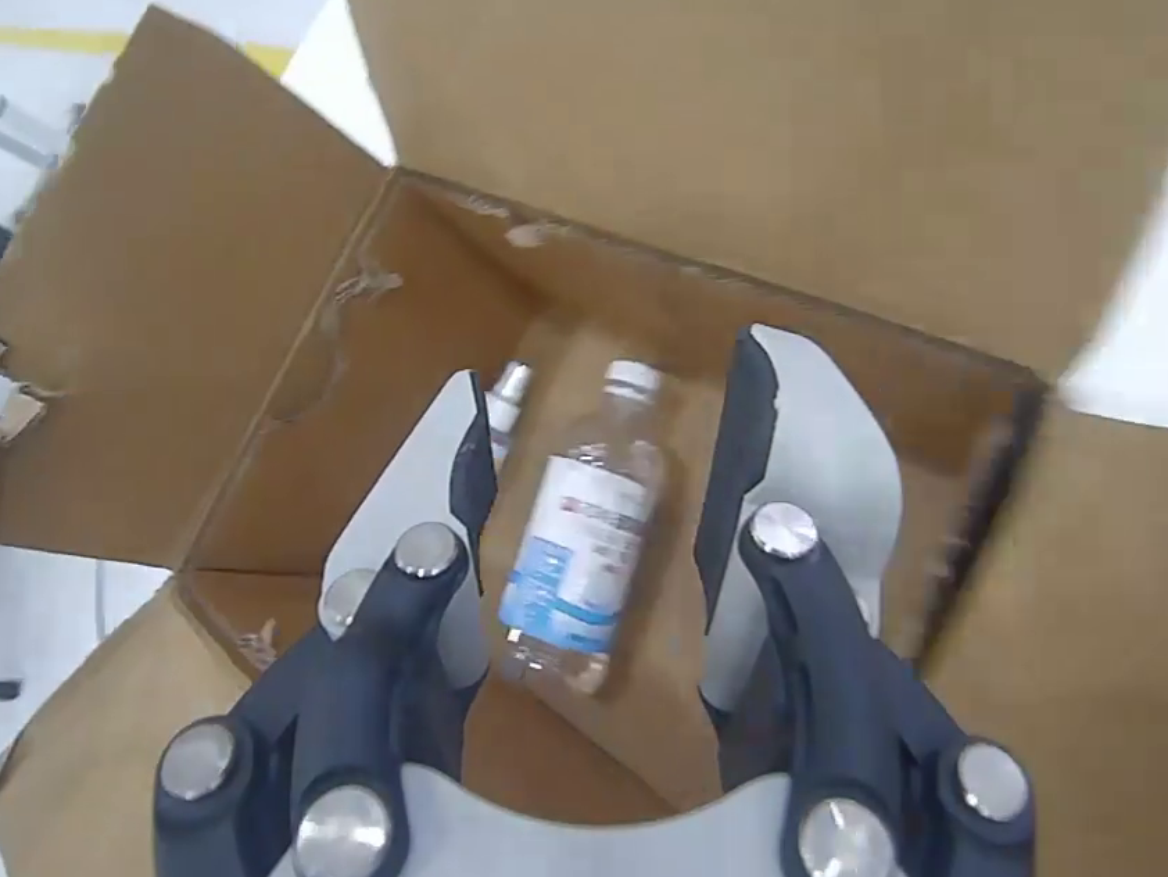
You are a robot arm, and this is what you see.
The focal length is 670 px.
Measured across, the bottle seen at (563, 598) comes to 2.4 inches.
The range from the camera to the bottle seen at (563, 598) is 13.4 inches.
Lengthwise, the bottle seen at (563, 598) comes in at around 7.0 inches.
